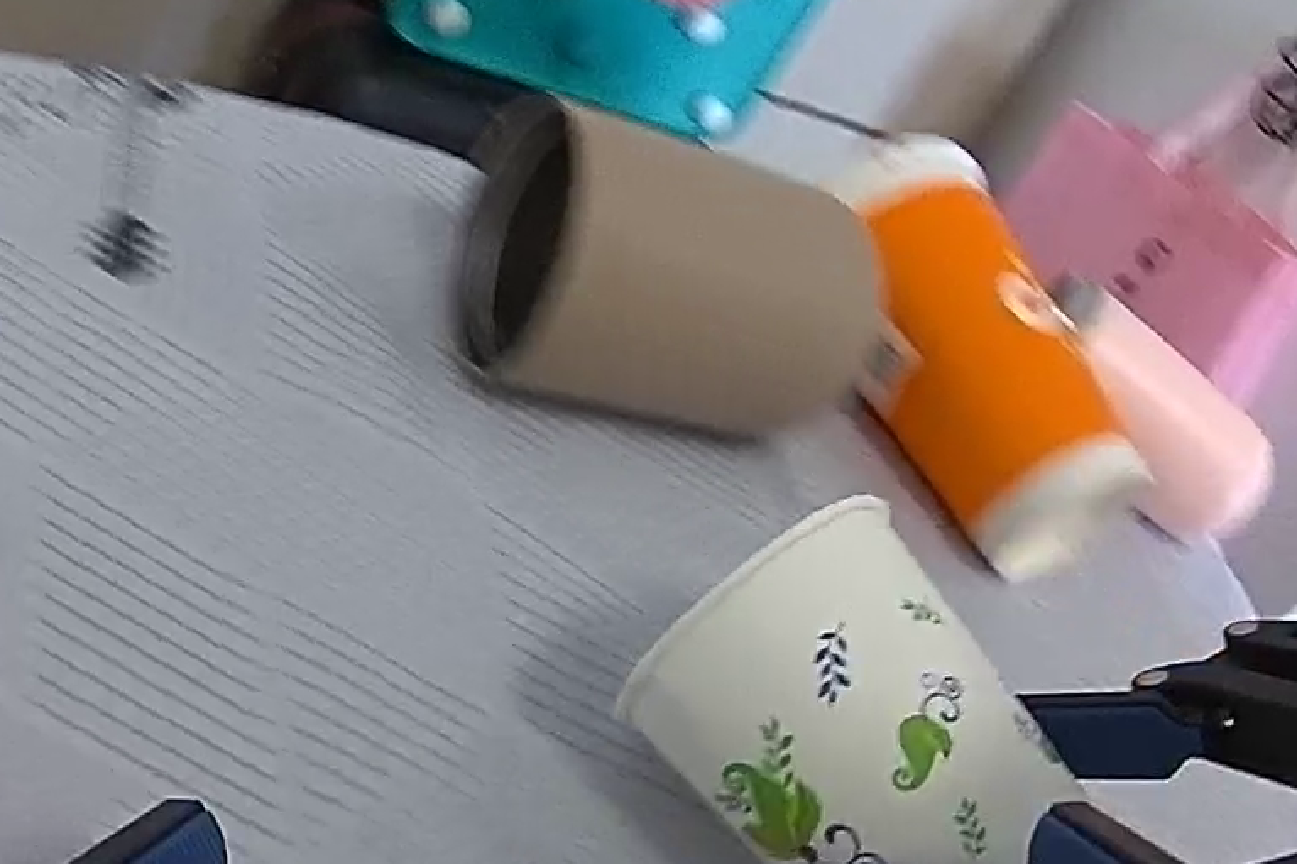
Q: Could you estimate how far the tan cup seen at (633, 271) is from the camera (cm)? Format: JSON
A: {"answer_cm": 29.9}
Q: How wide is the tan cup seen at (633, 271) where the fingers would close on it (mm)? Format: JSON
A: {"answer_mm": 72}
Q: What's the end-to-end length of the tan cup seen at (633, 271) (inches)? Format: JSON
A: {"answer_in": 4.6}
